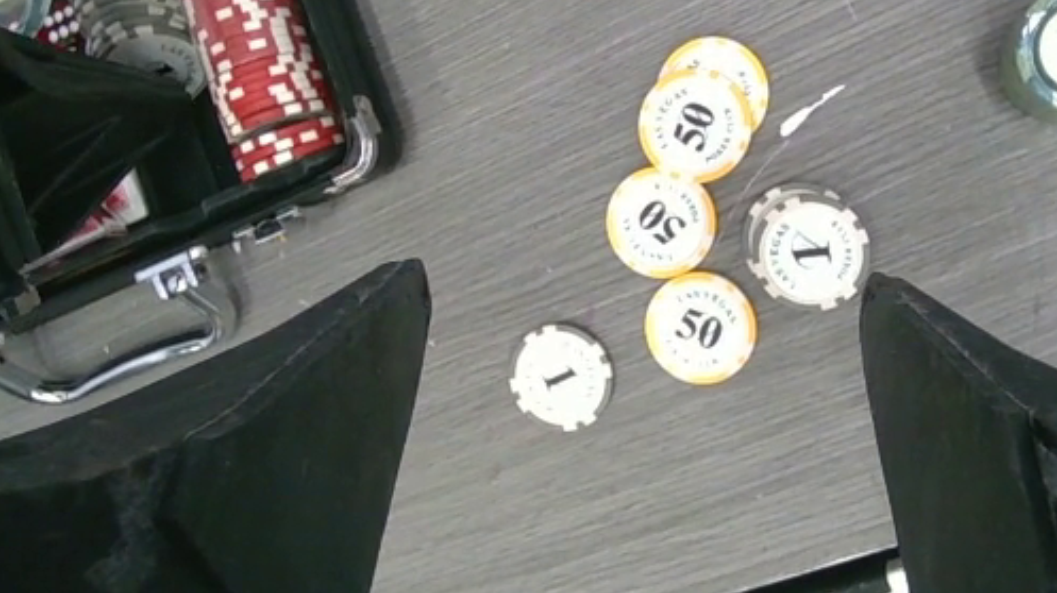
Question: To pick up the white chip seen at x=560, y=381, how wide is it across, in cm? Round it.
Answer: 4

Question: what is distance of the white chip seen at x=560, y=381 to the camera
(in cm) Round it.
Answer: 34

